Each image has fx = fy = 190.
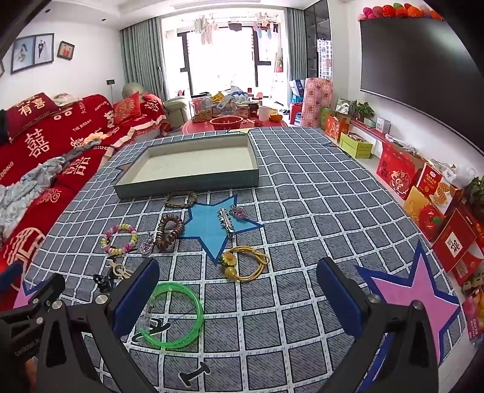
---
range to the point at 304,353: 5 in
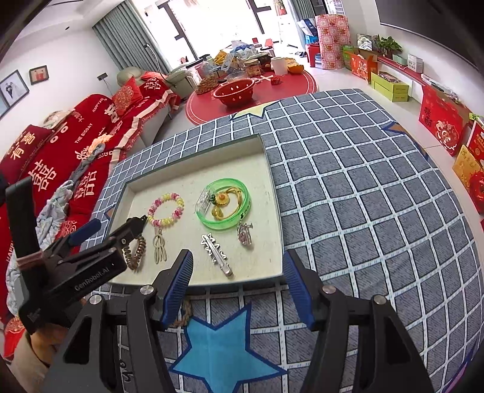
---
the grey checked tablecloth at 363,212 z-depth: 7 in
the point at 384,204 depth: 7 in
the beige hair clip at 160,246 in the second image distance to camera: 10 in
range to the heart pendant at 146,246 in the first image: 9 in
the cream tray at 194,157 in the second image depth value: 12 in
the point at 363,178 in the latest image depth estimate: 8 in
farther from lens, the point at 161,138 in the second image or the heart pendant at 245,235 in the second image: the point at 161,138 in the second image
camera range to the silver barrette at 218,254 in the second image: 8 in
